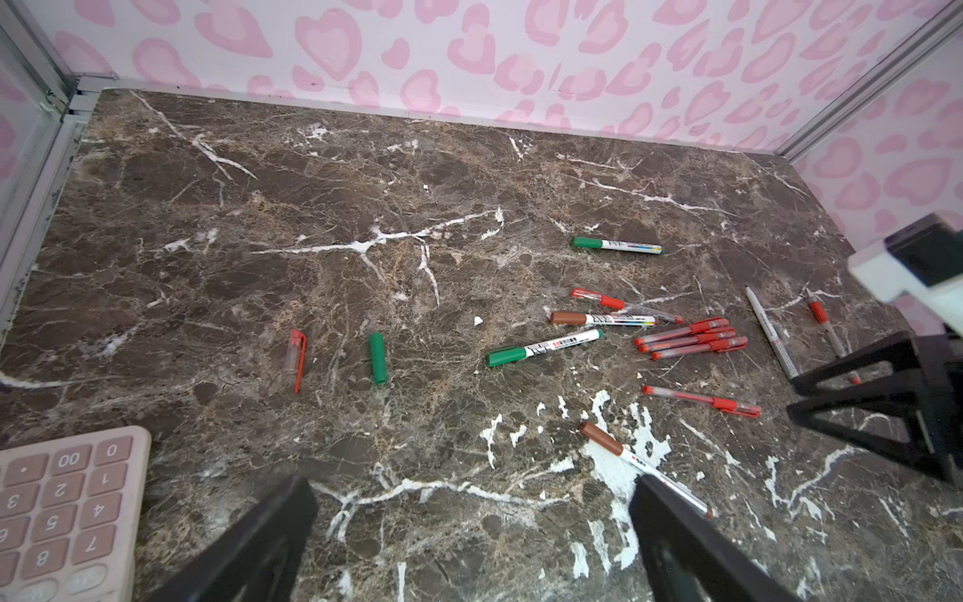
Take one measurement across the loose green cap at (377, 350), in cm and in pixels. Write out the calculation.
Real span ≈ 4.4 cm
Edges: (375, 332), (381, 384)
Span in the image = √((381 − 375)² + (384 − 332)²) = 52 px
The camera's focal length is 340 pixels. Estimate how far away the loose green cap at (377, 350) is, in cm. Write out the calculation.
Depth = focal length × real span ÷ span in the image = 340 × 4.4 ÷ 52 = 28.8 cm
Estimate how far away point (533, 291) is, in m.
0.388
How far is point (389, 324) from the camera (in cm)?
32.8
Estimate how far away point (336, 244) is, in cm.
35.1
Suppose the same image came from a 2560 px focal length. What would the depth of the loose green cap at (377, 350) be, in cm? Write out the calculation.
Depth = focal length × real span ÷ span in the image = 2560 × 4.4 ÷ 52 = 216.6 cm
